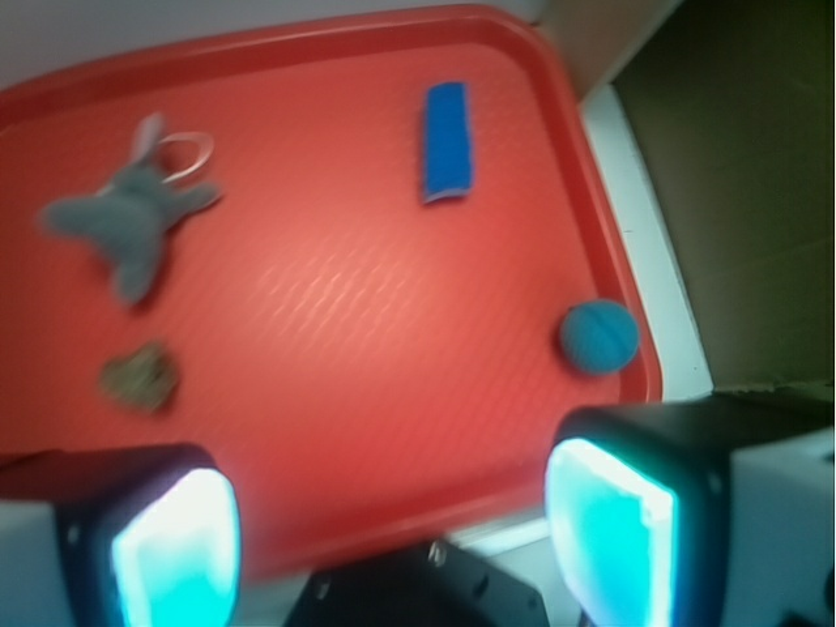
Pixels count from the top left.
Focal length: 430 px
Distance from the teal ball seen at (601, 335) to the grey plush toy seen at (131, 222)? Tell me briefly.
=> Around 24 centimeters, point to point.
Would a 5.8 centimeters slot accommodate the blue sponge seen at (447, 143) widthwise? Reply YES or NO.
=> YES
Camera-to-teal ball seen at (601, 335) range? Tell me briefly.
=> 23 centimeters or so.
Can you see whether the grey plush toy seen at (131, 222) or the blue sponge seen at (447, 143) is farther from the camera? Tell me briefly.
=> The blue sponge is further.
